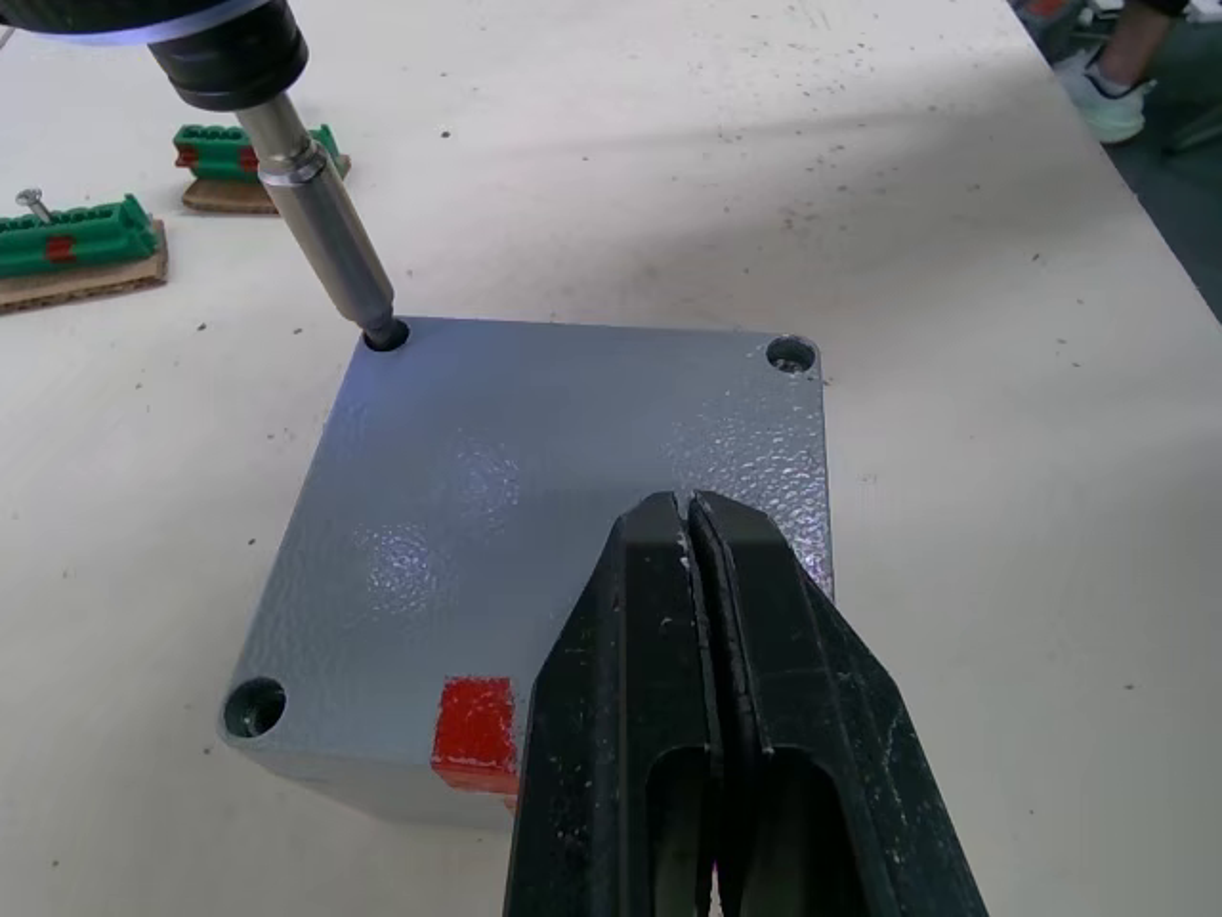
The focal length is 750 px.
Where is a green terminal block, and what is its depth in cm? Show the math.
Pixel: (104, 234)
Edges: (71, 210), (80, 265)
Apparent span = √((80 − 71)² + (265 − 210)²) = 56 px
Real span ≈ 1.5 cm
Depth = focal length × real span ÷ apparent span = 750 × 1.5 ÷ 56 = 20.1 cm
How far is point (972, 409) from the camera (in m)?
0.176
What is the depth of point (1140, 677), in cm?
14.0
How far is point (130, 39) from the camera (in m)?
0.069
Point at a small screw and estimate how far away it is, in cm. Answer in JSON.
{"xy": [31, 199], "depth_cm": 19.2}
